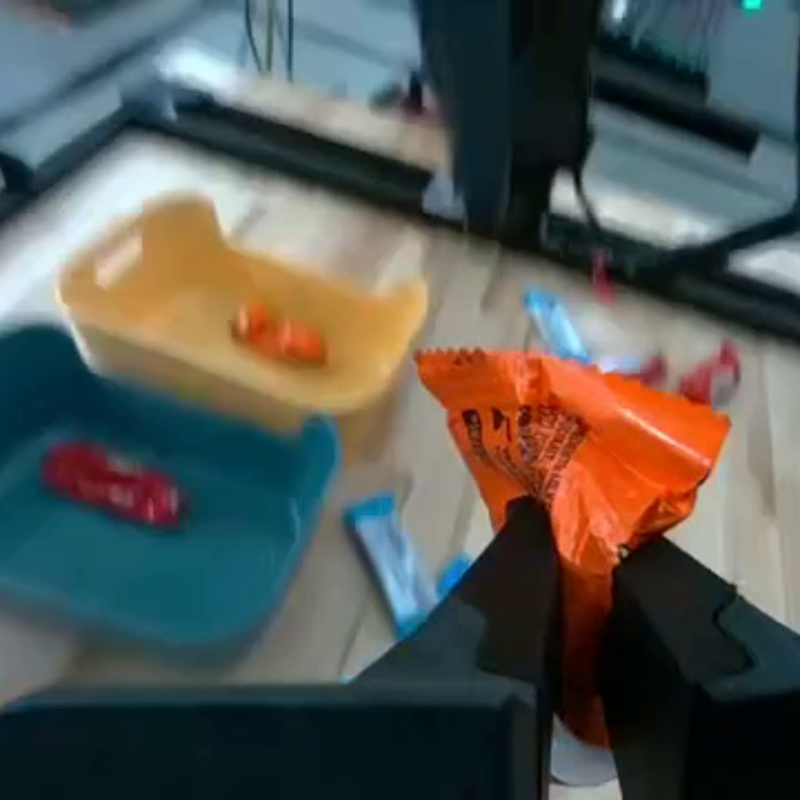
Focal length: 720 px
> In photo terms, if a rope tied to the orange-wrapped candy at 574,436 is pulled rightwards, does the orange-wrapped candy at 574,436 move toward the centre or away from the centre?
away from the centre
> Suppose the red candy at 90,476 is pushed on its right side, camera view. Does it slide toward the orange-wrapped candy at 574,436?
no
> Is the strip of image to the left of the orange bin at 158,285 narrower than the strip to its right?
yes
